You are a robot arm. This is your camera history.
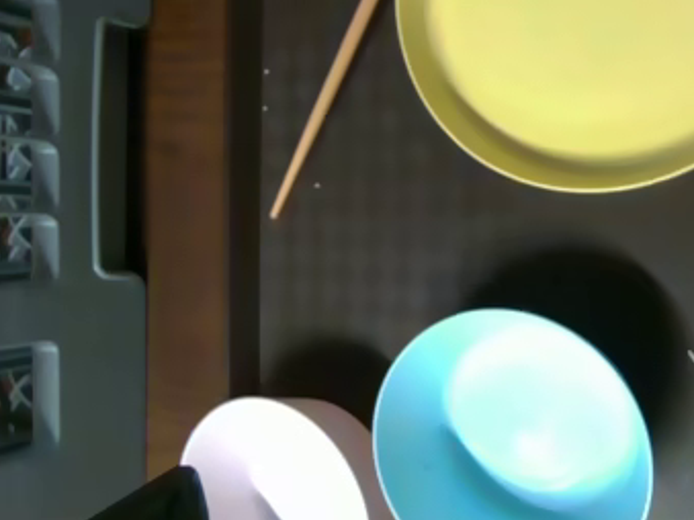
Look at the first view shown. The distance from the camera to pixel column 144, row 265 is 440mm.
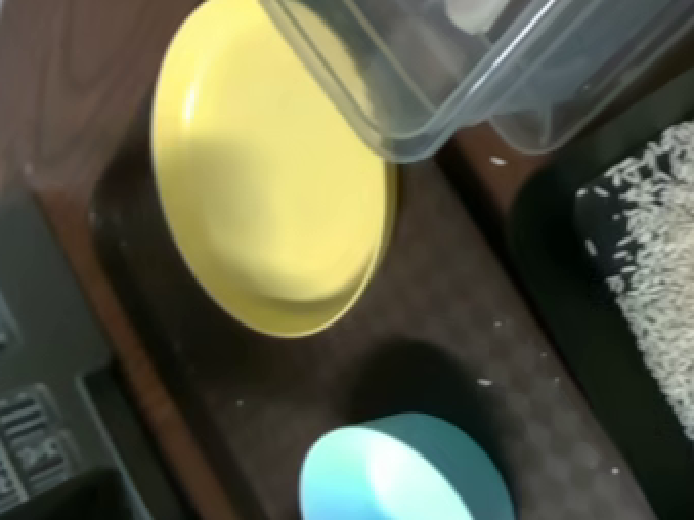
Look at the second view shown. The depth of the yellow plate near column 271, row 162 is 388mm.
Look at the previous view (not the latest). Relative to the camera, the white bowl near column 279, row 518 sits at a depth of 383mm.
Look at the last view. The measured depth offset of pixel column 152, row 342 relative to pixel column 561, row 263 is 262mm.
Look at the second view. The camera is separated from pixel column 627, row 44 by 232mm.
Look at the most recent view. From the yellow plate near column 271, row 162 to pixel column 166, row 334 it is 186mm.
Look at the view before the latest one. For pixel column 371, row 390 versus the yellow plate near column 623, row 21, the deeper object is pixel column 371, row 390.
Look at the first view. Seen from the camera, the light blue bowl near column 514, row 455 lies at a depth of 302mm.
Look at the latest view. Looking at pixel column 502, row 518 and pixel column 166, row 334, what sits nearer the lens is pixel column 502, row 518.
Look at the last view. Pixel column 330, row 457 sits 360mm from the camera.
